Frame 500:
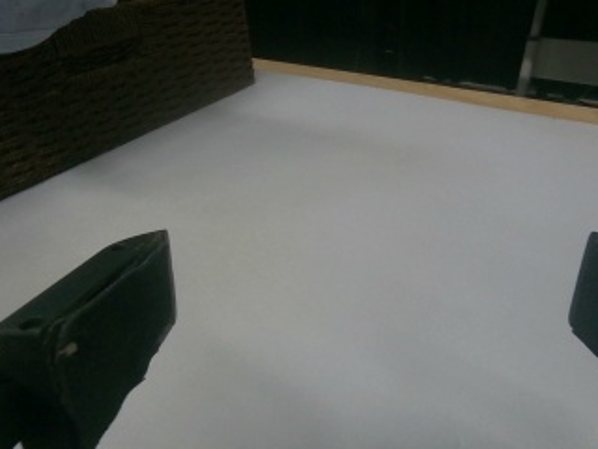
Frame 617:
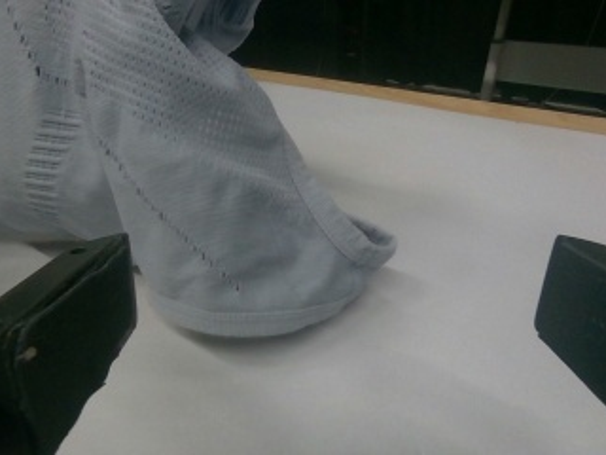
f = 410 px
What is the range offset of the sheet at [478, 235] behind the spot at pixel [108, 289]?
From the camera, the sheet at [478, 235] is more distant than the spot at pixel [108, 289] by 0.194 m.
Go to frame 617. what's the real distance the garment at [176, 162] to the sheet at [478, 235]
distance from the garment at [176, 162] to the sheet at [478, 235] is roughly 0.197 m
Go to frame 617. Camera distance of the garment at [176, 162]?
The distance from the camera to the garment at [176, 162] comes out to 0.180 m.
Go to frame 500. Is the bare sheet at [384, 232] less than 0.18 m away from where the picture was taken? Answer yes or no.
no
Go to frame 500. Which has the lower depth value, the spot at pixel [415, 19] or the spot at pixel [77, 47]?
Between the spot at pixel [415, 19] and the spot at pixel [77, 47], the one that comes first in depth is the spot at pixel [77, 47].
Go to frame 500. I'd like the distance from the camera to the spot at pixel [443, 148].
The z-distance from the camera to the spot at pixel [443, 148] is 0.355 m.
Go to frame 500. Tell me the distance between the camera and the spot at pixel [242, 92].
The camera is separated from the spot at pixel [242, 92] by 0.518 m.
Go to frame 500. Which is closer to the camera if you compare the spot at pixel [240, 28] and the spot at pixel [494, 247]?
The nearer to the camera, of the spot at pixel [240, 28] and the spot at pixel [494, 247], is the spot at pixel [494, 247].
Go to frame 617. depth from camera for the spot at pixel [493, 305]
The estimated depth of the spot at pixel [493, 305] from the camera is 0.225 m.
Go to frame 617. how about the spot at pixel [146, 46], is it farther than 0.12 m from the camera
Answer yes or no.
yes
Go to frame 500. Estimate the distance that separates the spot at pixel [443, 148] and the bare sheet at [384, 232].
Taking depth into account, the spot at pixel [443, 148] and the bare sheet at [384, 232] are 0.133 m apart.
